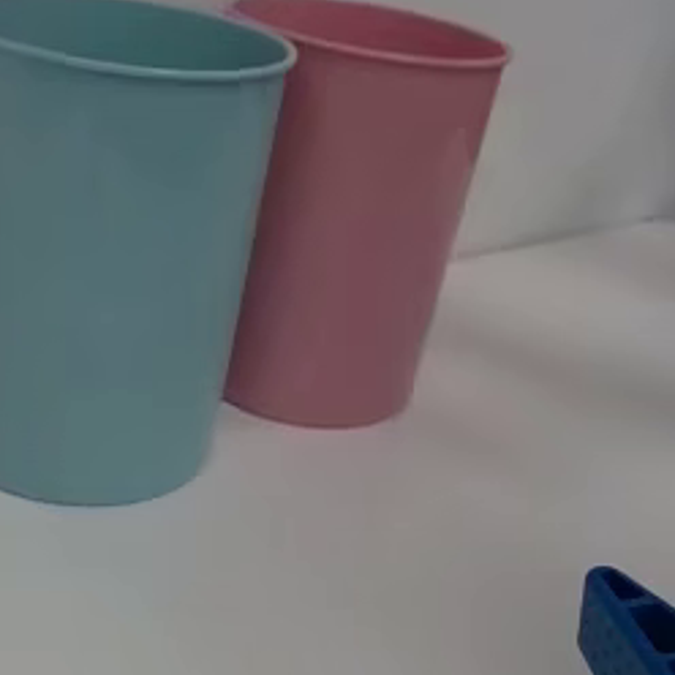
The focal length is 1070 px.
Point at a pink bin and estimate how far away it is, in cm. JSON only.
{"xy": [357, 221], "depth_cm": 54.6}
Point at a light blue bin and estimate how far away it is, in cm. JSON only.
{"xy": [102, 251], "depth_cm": 45.1}
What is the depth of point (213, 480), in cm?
54.0
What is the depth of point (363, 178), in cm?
53.6
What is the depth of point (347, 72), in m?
0.52
